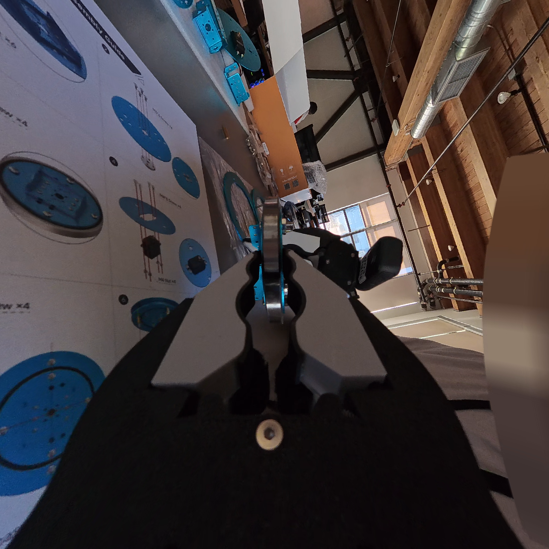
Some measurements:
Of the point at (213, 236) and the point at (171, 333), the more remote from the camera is the point at (213, 236).
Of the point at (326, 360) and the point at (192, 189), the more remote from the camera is the point at (192, 189).
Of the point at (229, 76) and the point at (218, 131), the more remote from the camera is the point at (229, 76).
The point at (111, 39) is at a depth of one hundred fifty-six millimetres.
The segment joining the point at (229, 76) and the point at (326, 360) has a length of five hundred forty millimetres.
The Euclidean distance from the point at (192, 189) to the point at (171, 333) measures one hundred sixty-seven millimetres.
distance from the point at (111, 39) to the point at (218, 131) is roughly one hundred seventy millimetres
